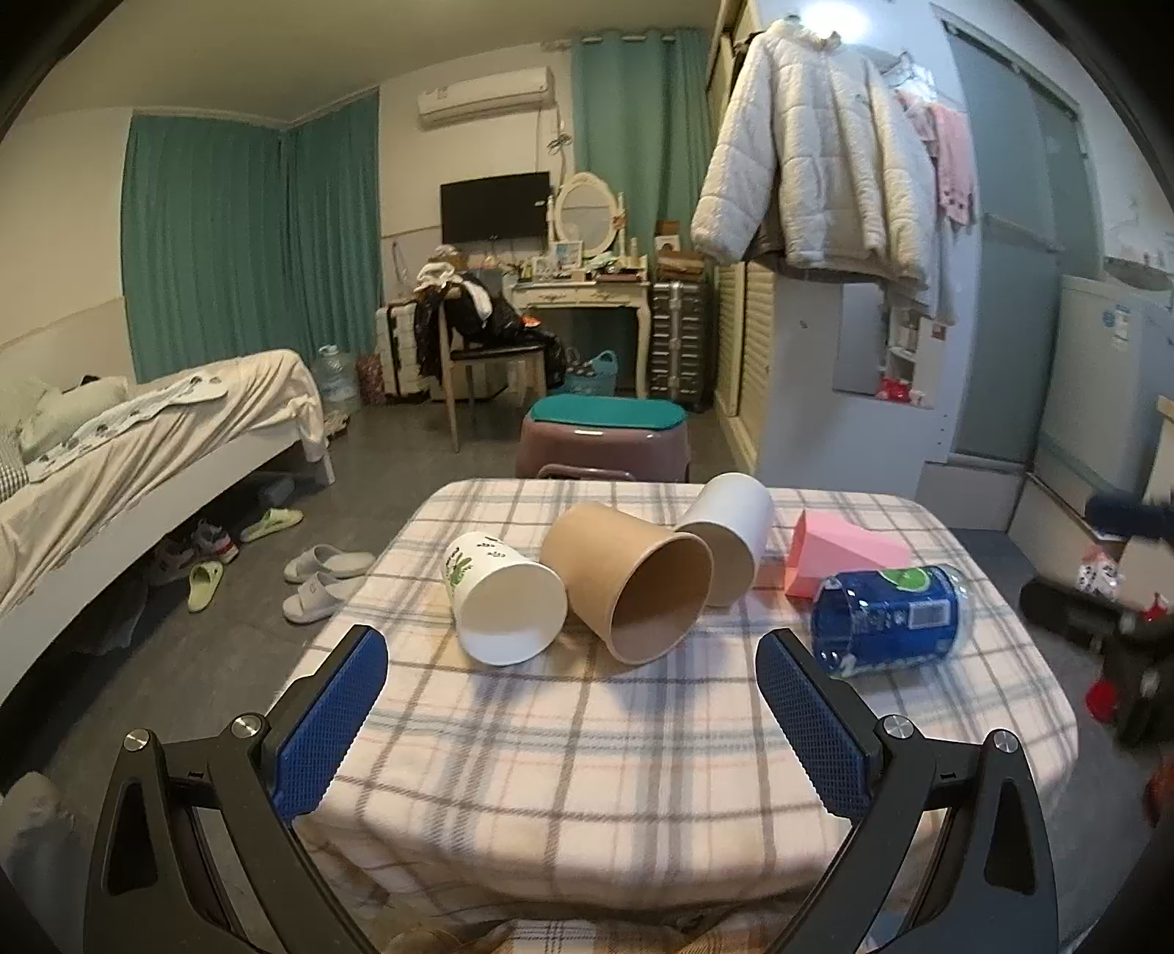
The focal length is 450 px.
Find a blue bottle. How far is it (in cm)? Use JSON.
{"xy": [870, 617], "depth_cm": 21.3}
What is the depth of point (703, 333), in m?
2.205
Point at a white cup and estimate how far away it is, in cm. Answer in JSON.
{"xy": [507, 601], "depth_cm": 26.7}
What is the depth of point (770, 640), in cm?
10.1
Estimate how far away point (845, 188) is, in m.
0.737
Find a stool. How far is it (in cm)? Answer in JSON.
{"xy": [572, 435], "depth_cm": 82.1}
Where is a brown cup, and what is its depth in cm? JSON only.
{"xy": [629, 551], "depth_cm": 24.9}
